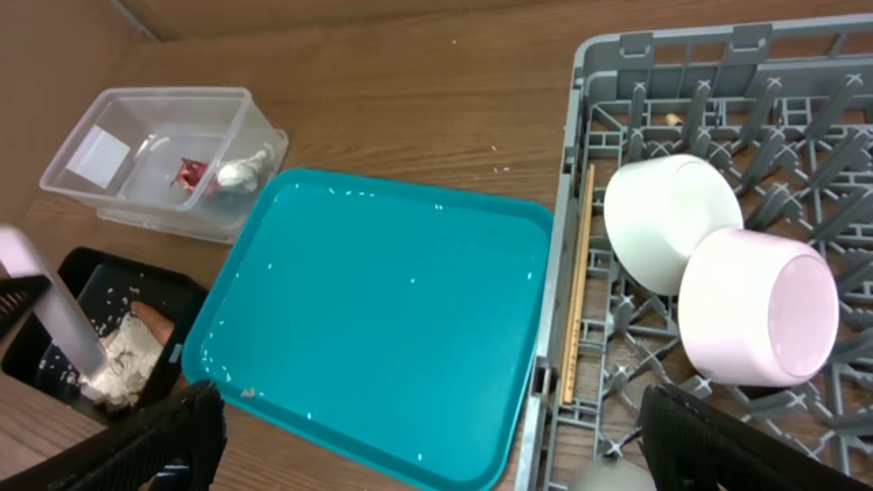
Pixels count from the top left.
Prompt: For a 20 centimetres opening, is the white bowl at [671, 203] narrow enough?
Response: yes

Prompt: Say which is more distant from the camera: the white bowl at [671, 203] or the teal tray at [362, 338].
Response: teal tray

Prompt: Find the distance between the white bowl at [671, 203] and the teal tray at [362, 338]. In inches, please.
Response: 13.0

